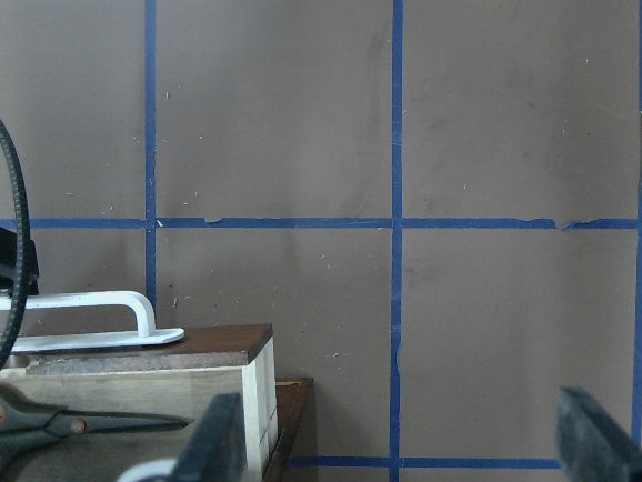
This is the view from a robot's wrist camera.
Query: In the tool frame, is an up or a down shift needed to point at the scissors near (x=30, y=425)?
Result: Down.
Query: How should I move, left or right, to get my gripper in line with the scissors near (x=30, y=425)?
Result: Left.
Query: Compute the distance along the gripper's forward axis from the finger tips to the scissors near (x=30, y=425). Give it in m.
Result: 0.158 metres.
